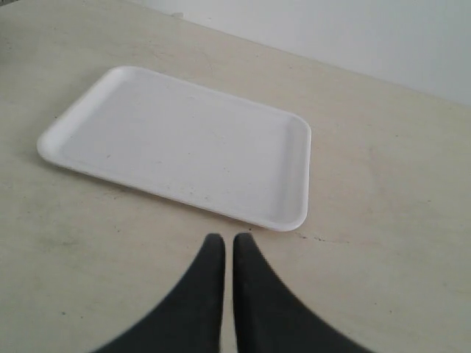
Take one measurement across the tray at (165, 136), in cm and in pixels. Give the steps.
Physical size ≈ 26.6 cm
Edges: (70, 108), (308, 179)
Size in pixels = √((308 − 70)² + (179 − 108)²) = 248 px
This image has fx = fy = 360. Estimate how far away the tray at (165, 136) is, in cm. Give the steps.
Distance = focal length × physical size ÷ size in pixels = 360 × 26.6 ÷ 248 = 38.6 cm
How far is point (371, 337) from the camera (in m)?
0.28
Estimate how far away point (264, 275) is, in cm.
8.8
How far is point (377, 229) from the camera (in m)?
0.36
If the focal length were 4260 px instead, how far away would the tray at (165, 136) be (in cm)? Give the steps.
Distance = focal length × physical size ÷ size in pixels = 4260 × 26.6 ÷ 248 = 456.9 cm
